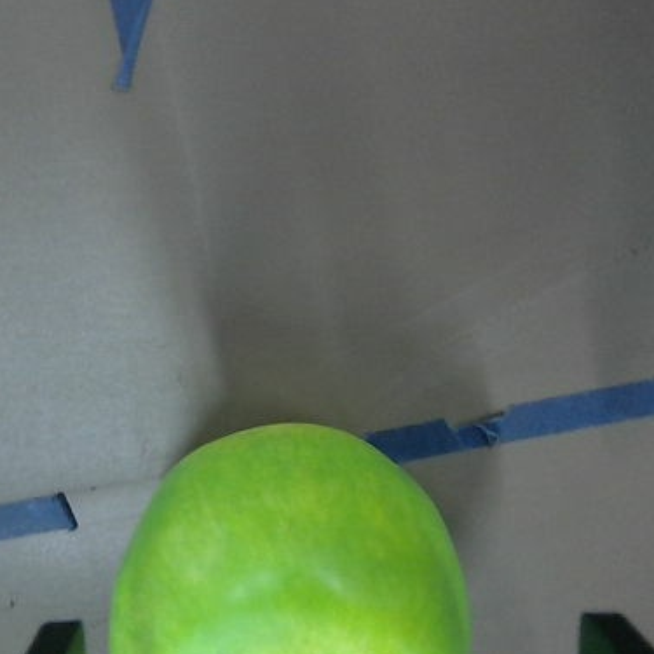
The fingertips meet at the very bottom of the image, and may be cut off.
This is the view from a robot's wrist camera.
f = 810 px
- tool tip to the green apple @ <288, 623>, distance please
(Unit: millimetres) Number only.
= 15
